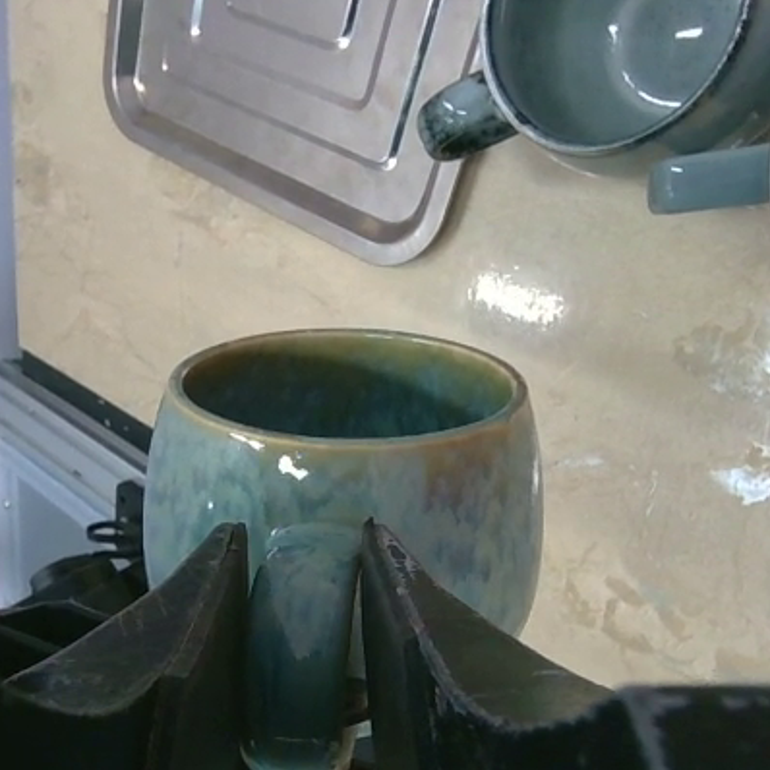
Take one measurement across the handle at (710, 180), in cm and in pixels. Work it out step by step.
Real size ~ 1.4 cm
Opposite edges: (707, 151), (713, 207)
Size in pixels = sqrt((713 - 707)**2 + (207 - 151)**2) = 56 px
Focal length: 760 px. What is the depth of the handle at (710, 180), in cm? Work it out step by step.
Distance from the camera = focal length * real size / size in pixels = 760 * 1.4 / 56 = 19.0 cm
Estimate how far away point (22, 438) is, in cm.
68.8
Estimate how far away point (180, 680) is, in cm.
7.5
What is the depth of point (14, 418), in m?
0.69
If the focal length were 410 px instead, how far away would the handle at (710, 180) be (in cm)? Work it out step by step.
Distance from the camera = focal length * real size / size in pixels = 410 * 1.4 / 56 = 10.2 cm
